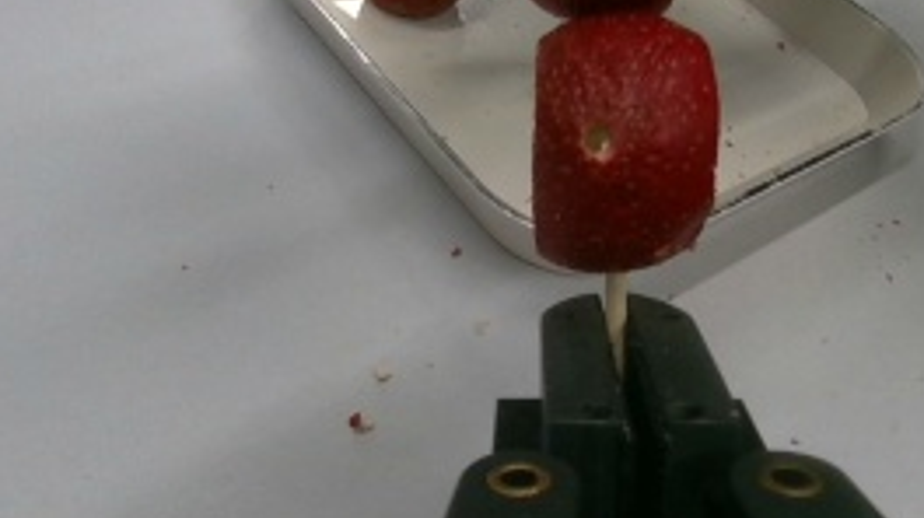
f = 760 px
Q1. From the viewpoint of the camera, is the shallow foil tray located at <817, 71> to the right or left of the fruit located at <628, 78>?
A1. right

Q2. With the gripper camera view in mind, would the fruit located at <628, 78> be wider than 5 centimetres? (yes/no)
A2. no

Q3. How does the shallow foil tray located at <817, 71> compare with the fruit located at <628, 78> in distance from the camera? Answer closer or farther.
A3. farther

